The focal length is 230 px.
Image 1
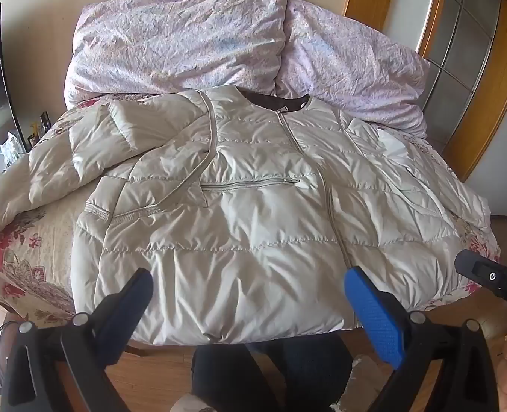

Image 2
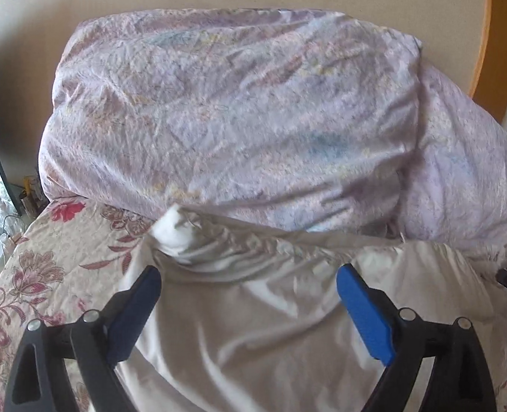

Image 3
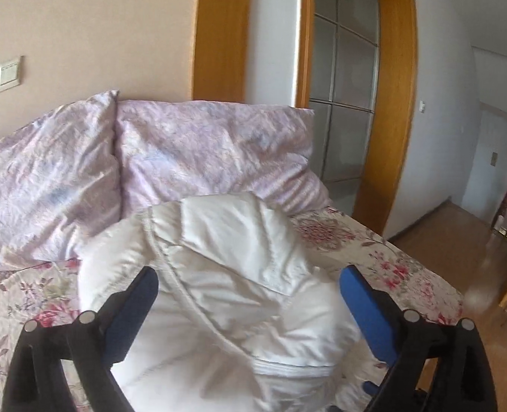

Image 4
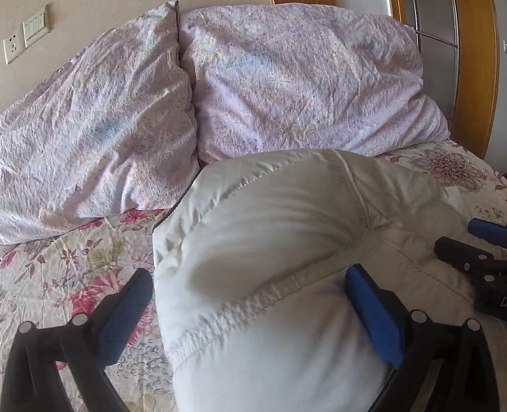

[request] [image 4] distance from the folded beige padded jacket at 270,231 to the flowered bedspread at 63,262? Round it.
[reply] 37 cm
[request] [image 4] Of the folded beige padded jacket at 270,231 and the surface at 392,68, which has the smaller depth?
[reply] the folded beige padded jacket at 270,231
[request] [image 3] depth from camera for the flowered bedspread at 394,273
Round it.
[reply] 42 cm
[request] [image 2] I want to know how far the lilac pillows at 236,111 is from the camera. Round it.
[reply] 27 cm
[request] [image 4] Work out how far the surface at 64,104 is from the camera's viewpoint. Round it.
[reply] 27 cm
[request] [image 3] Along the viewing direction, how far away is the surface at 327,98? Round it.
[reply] 112 cm
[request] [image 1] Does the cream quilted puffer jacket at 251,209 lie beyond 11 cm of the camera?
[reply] yes
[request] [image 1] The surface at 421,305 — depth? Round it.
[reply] 23 cm
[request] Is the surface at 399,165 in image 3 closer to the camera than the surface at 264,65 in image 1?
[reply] no
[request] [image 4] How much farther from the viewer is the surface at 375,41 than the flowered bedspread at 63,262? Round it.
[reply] 5 cm
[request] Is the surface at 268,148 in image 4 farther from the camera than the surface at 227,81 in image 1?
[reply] no
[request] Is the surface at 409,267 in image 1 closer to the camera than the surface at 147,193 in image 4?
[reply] yes
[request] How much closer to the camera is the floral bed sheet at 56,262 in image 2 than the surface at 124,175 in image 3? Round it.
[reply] 24 cm
